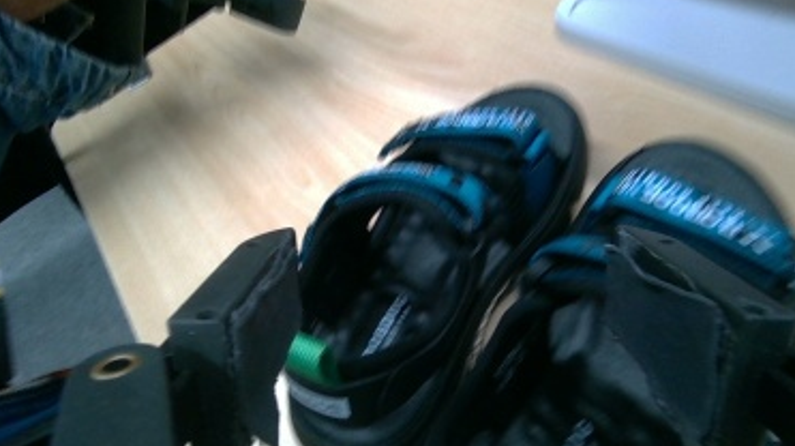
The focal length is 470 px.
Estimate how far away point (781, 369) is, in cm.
6.7
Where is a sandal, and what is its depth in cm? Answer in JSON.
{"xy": [406, 241], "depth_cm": 19.6}
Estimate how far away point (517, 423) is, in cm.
16.0
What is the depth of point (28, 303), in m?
1.206
